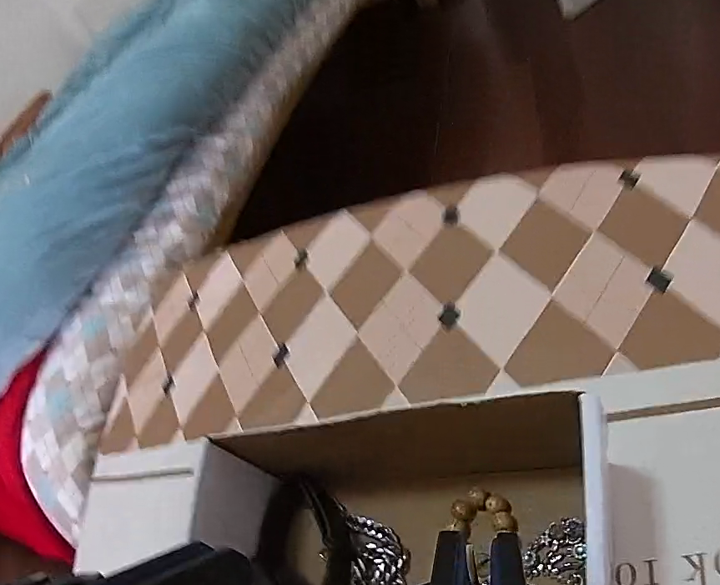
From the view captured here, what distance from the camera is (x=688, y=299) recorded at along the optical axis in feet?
0.76

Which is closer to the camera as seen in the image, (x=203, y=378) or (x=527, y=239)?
(x=527, y=239)

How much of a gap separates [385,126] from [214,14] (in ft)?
2.51

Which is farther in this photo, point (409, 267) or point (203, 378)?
point (203, 378)

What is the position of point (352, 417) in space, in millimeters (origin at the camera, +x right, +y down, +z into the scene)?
(-3, 49, 202)

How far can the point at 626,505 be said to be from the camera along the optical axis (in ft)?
0.62

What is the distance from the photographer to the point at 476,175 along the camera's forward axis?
3.635 ft

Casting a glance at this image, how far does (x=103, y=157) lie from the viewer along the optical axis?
1.775 ft

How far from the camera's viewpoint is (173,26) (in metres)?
0.69

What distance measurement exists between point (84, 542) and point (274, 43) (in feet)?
2.65

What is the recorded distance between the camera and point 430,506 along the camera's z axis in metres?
0.23

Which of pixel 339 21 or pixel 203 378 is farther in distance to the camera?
pixel 339 21

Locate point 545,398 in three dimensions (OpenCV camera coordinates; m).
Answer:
(0.064, 0.036, 0.167)

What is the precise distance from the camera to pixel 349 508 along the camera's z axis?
25.5cm

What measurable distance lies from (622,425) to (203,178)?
0.59 meters

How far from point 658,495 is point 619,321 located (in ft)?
0.31

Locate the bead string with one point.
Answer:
(482,503)

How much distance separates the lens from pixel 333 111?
164.5 centimetres
